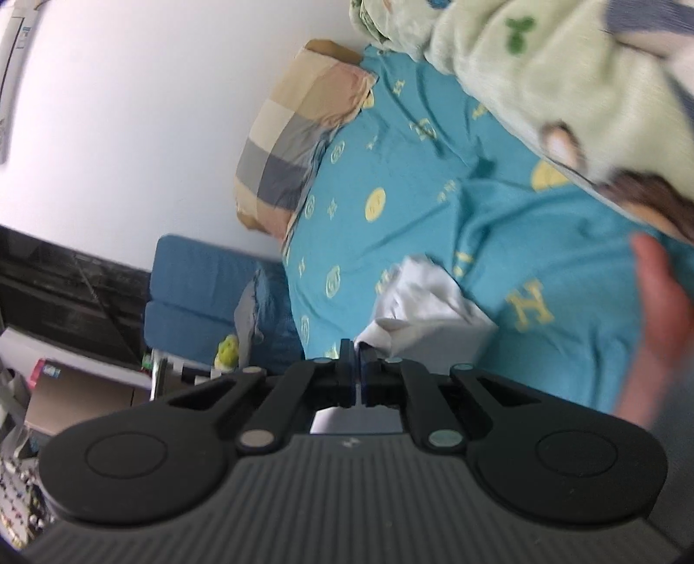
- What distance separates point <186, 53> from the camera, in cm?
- 98.9 centimeters
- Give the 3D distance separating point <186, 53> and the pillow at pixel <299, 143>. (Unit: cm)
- 68.7 centimeters
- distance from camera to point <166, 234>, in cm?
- 138.9 centimeters
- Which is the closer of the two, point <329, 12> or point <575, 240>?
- point <575, 240>
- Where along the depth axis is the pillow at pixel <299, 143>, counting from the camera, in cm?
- 106.3 centimeters
